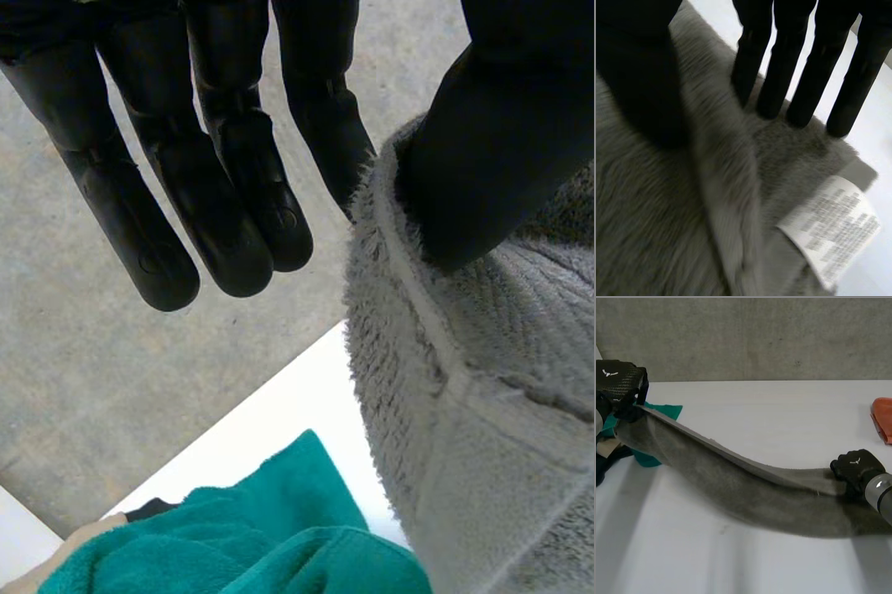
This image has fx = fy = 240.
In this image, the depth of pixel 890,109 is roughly 0.380 m.
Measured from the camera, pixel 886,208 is 0.208 m away.
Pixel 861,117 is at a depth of 0.301 m.
